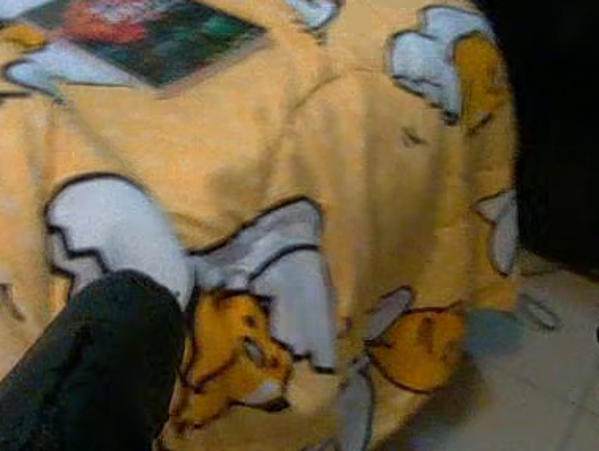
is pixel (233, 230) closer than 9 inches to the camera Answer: No.
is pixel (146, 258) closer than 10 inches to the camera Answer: No.
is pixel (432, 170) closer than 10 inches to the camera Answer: No.
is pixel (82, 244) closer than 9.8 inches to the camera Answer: No.
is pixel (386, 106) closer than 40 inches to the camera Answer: Yes.
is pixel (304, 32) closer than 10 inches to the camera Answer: No.
